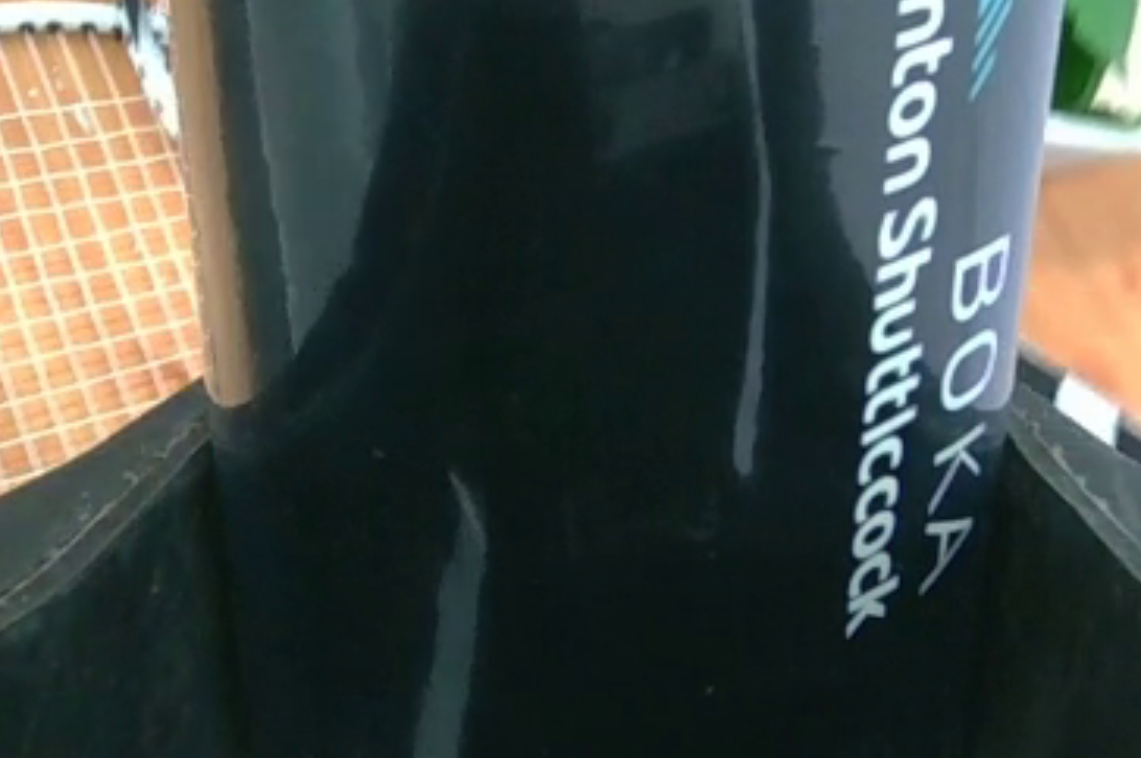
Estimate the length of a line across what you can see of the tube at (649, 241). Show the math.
True size ≈ 5.7 cm
Edge pixels: (199, 241), (1026, 241)
Apparent size = 1026 − 199 = 827 px
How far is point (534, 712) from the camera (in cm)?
9.2
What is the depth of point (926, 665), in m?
0.10
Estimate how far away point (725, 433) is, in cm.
8.4
